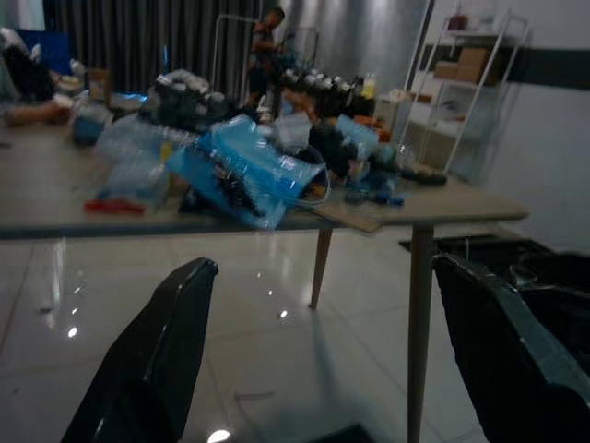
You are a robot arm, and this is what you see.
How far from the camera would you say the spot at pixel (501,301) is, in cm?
7.8 centimeters

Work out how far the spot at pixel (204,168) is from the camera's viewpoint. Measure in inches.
19.7 inches

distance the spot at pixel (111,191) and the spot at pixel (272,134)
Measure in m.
0.366 meters

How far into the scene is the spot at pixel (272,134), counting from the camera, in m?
0.769 meters

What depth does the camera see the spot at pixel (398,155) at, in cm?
78.2 centimeters

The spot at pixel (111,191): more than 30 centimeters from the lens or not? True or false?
True

